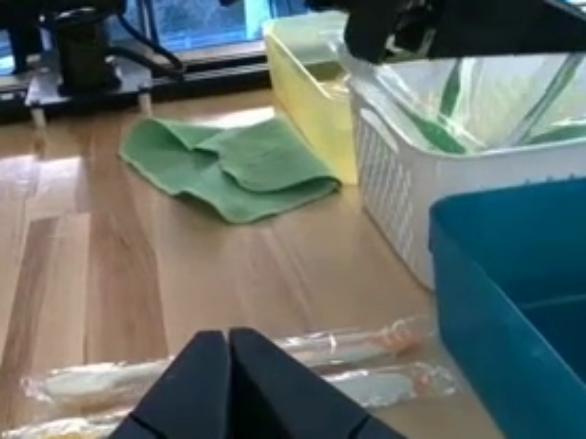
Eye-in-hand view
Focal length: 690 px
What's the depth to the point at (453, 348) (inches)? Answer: 13.3 inches
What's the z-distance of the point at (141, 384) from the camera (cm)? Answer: 32.2 centimeters
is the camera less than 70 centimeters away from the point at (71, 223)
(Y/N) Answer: Y
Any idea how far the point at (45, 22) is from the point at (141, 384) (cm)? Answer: 44.9 centimeters
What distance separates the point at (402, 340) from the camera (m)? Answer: 0.351 meters
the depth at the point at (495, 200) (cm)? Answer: 34.7 centimeters
